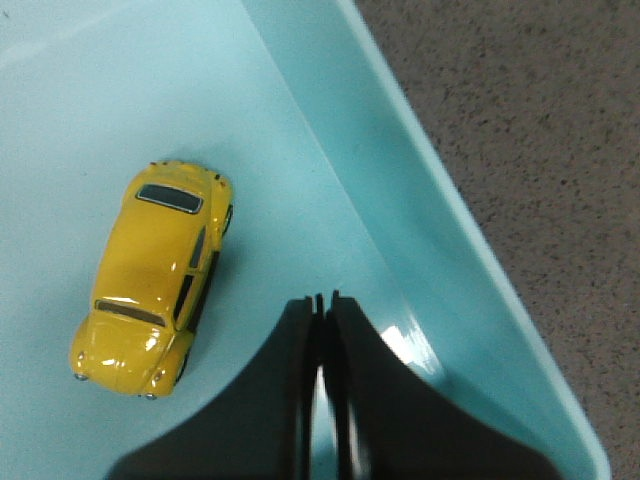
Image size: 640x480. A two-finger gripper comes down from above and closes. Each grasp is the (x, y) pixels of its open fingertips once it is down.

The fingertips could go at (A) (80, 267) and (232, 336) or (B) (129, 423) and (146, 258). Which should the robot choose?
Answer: A

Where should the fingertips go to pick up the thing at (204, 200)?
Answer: [[97, 252], [226, 293]]

